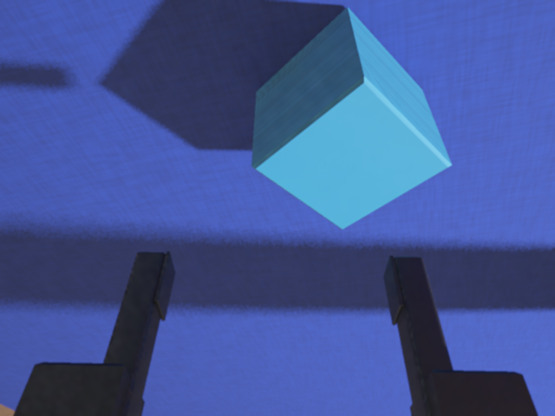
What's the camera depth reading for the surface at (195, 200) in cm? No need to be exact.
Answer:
22
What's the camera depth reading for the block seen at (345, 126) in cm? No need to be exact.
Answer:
13
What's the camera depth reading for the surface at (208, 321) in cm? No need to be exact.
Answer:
31
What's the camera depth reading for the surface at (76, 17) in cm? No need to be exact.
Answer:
15
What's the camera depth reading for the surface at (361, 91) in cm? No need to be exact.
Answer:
12
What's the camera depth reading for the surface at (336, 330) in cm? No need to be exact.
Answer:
32
